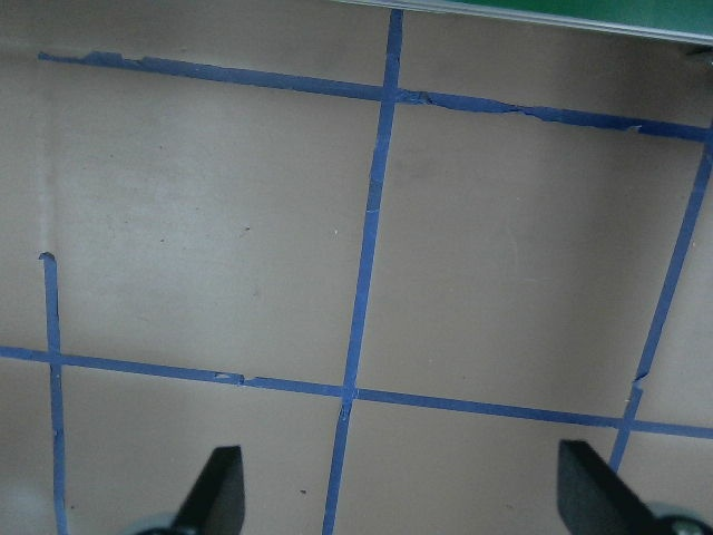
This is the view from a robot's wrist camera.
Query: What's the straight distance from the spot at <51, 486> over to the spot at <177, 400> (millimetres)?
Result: Roughly 153 mm.
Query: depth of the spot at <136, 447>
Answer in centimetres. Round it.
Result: Roughly 45 cm.
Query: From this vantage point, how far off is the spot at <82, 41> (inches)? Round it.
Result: Roughly 14 in.
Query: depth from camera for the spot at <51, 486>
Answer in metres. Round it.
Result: Roughly 0.46 m.
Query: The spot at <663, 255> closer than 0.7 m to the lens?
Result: Yes.
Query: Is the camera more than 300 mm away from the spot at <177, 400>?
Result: Yes.
